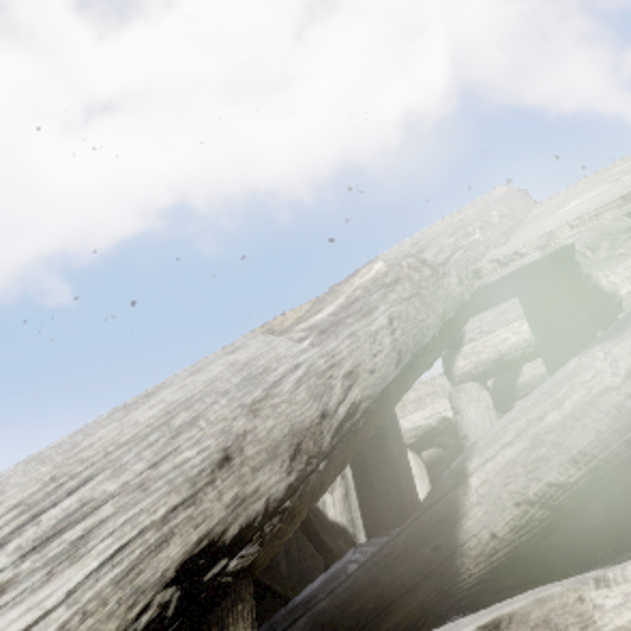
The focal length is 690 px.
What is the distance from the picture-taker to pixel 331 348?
2.24m

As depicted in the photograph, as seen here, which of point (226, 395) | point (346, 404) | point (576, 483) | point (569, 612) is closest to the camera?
point (226, 395)

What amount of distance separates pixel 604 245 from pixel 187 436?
2.26 metres

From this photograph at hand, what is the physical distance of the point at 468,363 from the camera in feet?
29.0

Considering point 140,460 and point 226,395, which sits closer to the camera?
point 140,460

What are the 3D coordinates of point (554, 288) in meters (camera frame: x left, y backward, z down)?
(-2.07, -5.71, -0.22)

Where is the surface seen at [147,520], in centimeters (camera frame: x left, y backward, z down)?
(30, -150, 37)

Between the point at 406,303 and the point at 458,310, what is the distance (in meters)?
0.58

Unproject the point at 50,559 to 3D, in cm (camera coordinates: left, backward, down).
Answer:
(42, -136, 39)

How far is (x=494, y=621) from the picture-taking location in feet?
8.17

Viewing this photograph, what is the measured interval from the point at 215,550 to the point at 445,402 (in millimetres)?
10166

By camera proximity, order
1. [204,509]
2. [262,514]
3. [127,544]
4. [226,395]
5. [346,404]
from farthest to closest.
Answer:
[346,404], [226,395], [262,514], [204,509], [127,544]

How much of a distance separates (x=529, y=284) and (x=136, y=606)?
4996 mm

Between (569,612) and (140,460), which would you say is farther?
(569,612)

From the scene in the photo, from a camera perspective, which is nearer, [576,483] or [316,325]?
[316,325]

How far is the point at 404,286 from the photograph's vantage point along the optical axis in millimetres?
2877

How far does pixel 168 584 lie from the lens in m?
1.48

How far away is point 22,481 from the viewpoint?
60.2 inches

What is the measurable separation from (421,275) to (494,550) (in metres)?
1.48

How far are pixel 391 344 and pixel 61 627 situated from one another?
1436 millimetres

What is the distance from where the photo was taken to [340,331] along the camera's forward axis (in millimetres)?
2356

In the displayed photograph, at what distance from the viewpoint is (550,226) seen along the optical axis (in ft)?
11.6

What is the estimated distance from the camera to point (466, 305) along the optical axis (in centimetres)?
346
